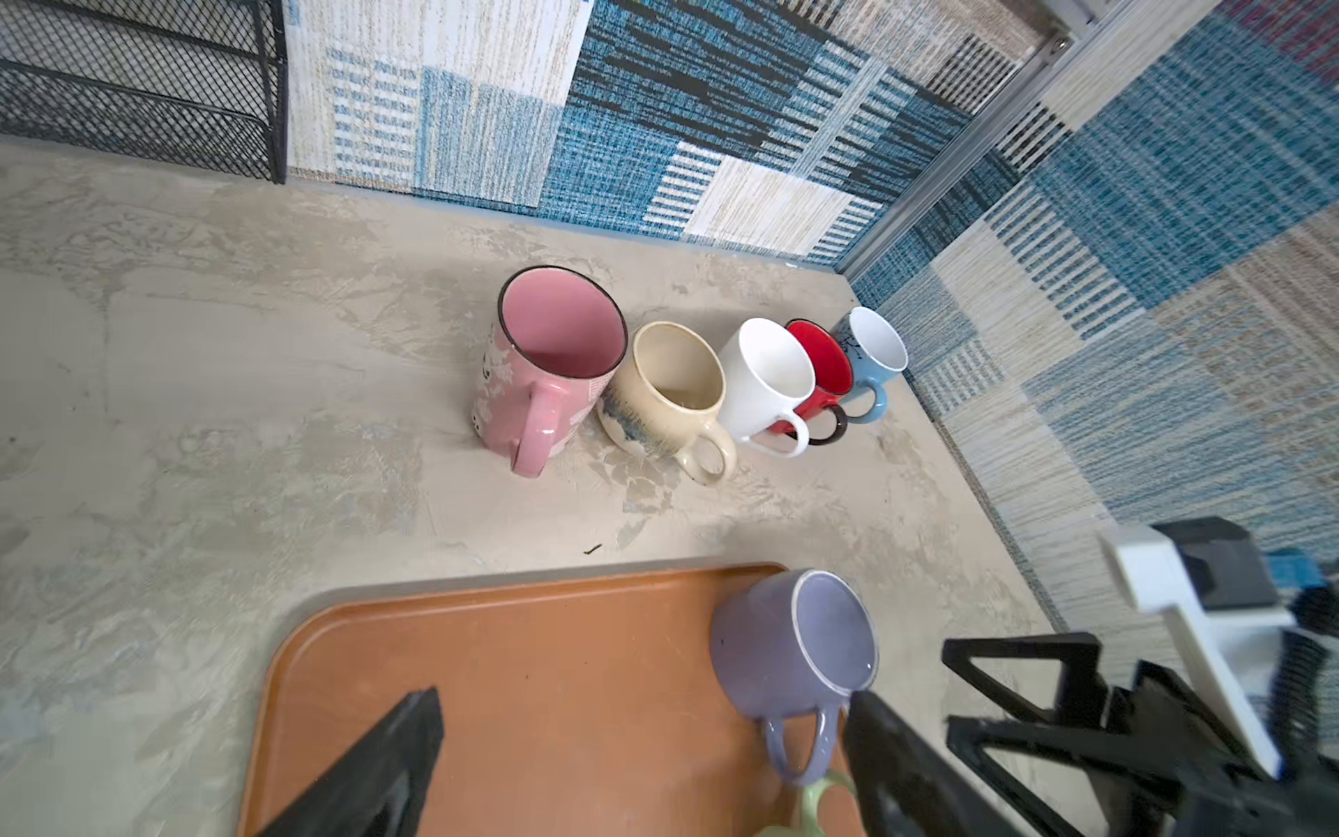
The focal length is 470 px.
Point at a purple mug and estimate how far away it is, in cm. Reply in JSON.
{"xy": [792, 632], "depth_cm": 29.5}
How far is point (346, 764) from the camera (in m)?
0.072
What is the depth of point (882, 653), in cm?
43.1
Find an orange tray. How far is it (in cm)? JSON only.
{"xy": [597, 734], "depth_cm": 29.7}
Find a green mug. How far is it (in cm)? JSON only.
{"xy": [834, 780], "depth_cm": 31.2}
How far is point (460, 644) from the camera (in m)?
0.288
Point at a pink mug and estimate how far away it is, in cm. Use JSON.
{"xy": [546, 388], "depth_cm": 28.0}
